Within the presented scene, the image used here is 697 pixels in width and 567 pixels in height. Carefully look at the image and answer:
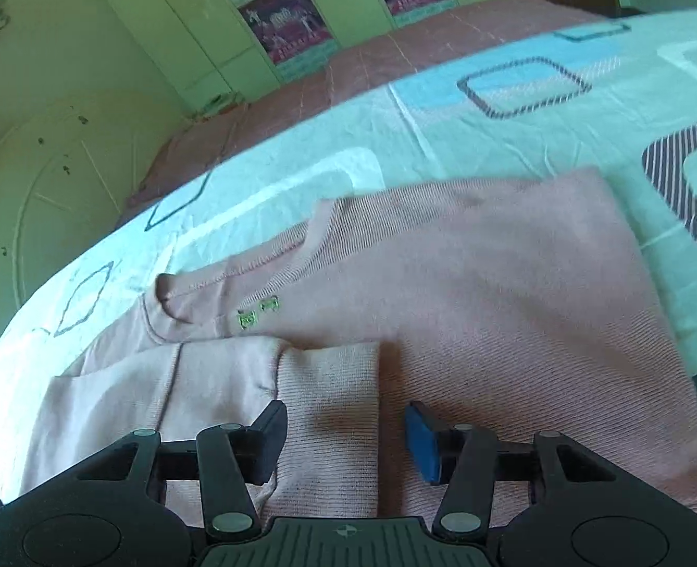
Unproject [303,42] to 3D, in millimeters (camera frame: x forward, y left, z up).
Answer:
(1981, 262, 1433)

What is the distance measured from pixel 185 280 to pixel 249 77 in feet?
7.393

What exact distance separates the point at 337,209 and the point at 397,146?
3.45 inches

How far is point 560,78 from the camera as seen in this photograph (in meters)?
0.284

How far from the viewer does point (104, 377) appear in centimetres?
28.9

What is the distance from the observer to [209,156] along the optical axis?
4.818 ft

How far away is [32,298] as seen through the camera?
0.606m

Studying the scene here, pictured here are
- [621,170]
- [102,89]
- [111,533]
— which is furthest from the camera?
[102,89]

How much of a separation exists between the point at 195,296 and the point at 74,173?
1.361 metres

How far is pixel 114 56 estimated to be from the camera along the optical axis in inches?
62.47

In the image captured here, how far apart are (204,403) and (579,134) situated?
0.309 meters

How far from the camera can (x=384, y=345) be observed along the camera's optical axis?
18.8 centimetres

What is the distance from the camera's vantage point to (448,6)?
1818 millimetres

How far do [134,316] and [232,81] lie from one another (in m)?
2.282

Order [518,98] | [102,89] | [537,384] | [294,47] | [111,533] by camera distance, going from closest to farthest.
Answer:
[111,533] → [537,384] → [518,98] → [102,89] → [294,47]

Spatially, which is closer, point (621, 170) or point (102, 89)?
point (621, 170)

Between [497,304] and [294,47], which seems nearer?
[497,304]

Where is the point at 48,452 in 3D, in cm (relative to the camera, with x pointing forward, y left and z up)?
(26.6, 29.1, -15.5)

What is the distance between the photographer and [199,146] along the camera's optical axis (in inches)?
62.27

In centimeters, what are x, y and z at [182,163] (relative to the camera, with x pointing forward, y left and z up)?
(150.2, 70.2, 52.4)

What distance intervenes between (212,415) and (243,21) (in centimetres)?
237.5

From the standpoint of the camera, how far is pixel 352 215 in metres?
0.262

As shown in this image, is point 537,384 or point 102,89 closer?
point 537,384
